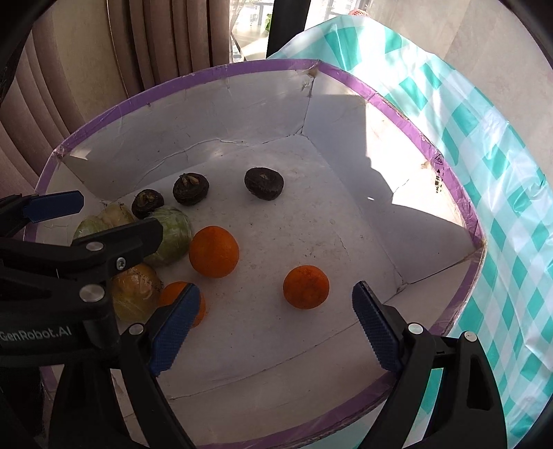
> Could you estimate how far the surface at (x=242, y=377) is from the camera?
159 millimeters
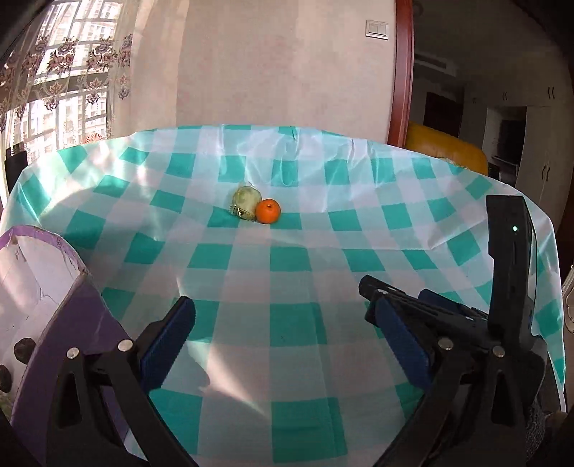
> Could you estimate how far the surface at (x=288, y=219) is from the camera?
426 millimeters
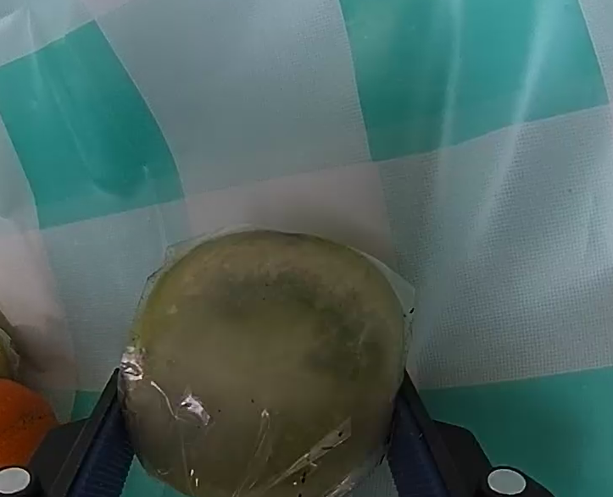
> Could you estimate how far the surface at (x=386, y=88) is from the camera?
111 millimeters
